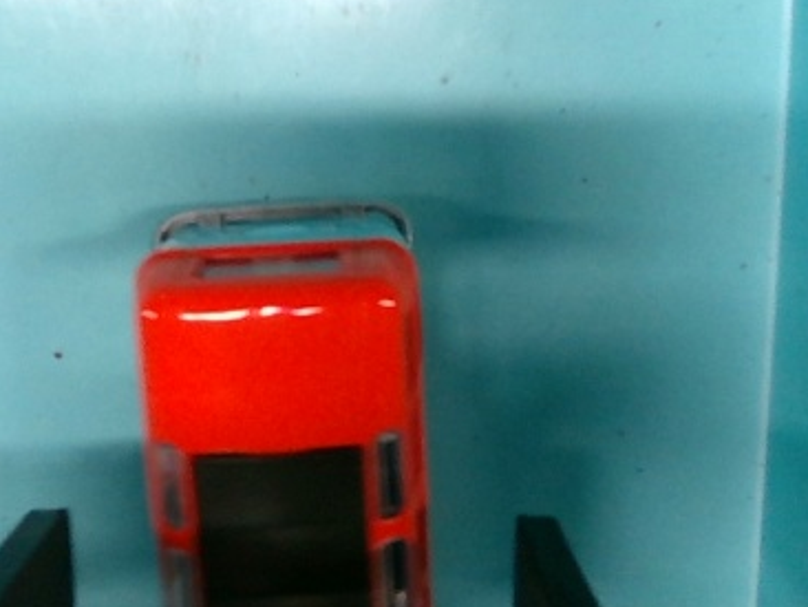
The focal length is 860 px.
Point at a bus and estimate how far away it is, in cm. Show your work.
Pixel: (283, 407)
Edges: (148, 492), (426, 481)
Size in the image = √((426 - 148)² + (492 - 481)²) = 278 px
Real size ≈ 4.6 cm
Depth = focal length × real size / size in the image = 860 × 4.6 / 278 = 14.2 cm
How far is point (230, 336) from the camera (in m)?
0.133
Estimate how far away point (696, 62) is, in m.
0.176
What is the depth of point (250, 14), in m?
0.173
